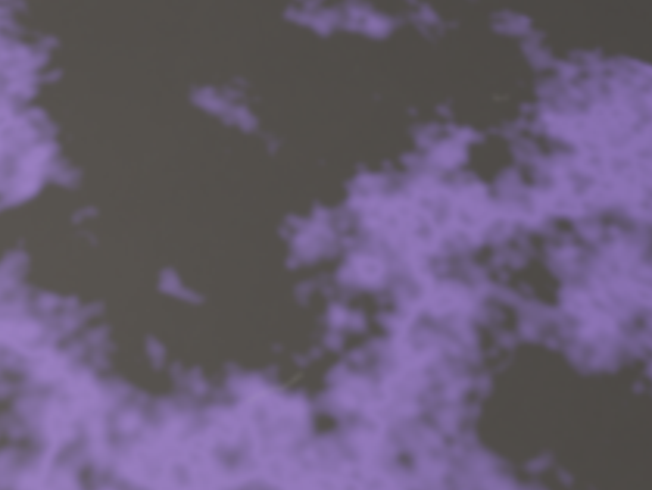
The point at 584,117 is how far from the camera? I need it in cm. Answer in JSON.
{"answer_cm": 26.4}
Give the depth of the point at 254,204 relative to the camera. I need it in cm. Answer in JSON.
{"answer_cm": 23.8}
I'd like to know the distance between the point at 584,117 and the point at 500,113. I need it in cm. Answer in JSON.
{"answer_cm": 2.3}
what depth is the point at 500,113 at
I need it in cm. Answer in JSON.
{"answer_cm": 26.1}
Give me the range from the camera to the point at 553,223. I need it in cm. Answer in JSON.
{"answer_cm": 24.5}
